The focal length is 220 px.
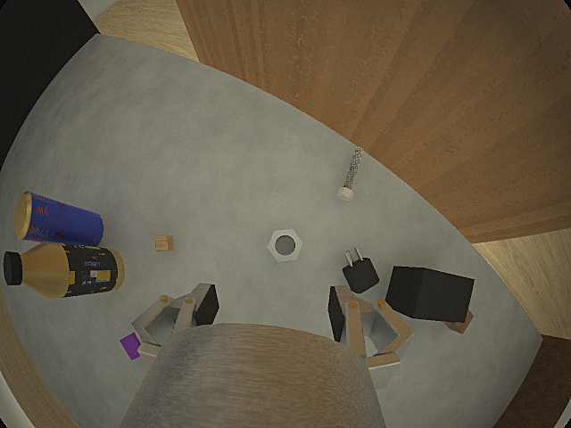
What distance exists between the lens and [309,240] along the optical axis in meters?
0.238

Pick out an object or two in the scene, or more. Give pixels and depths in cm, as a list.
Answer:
- block [164,243]: 21.8 cm
- box [429,294]: 16.4 cm
- cube [131,345]: 18.2 cm
- nut [291,234]: 22.2 cm
- charger [359,273]: 20.6 cm
- can [56,222]: 14.7 cm

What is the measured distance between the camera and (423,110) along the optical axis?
466 millimetres

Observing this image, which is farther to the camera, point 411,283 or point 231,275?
point 231,275

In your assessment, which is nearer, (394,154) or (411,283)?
(411,283)

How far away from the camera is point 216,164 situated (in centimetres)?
25.4

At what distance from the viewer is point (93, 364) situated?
194 mm

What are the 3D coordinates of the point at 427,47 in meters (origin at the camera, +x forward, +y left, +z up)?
(0.306, -0.311, 0.363)

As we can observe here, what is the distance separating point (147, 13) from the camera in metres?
1.306

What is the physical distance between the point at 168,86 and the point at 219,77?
9.1 centimetres

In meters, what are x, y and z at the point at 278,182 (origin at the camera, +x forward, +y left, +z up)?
(0.250, 0.008, 0.037)

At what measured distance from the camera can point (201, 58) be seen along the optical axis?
88.0 cm

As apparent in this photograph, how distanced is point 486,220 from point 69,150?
4.044 ft

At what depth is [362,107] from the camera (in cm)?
62.2

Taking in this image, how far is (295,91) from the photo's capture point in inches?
29.86

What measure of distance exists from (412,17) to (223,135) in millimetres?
459

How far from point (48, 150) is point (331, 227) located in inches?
23.94

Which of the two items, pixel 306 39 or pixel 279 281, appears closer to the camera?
pixel 279 281
